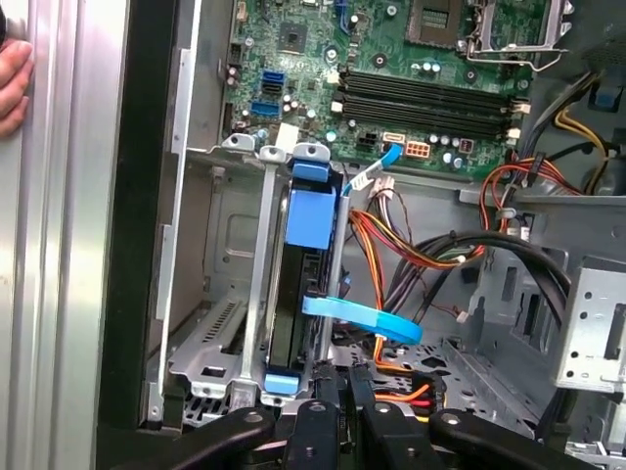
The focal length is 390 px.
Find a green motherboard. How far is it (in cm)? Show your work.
Location: (368, 73)
Edge pixels: (228, 60), (526, 96)
Size in the image = sqrt((526 - 228)**2 + (96 - 60)**2) = 300 px
Physical size ~ 24.9 cm
Depth = focal length * physical size / size in the image = 390 * 24.9 / 300 = 32.4 cm
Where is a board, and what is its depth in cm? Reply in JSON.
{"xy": [286, 36], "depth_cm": 31.6}
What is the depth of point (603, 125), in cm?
33.5
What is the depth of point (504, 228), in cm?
31.1
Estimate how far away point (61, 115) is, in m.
0.338
